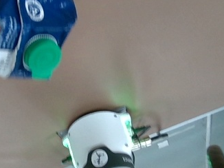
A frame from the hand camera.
[INFO] the glossy green plastic cap seen at x=42, y=57 width, estimated: 0.031 m
[INFO] the glossy green plastic cap seen at x=42, y=57 camera range: 0.220 m
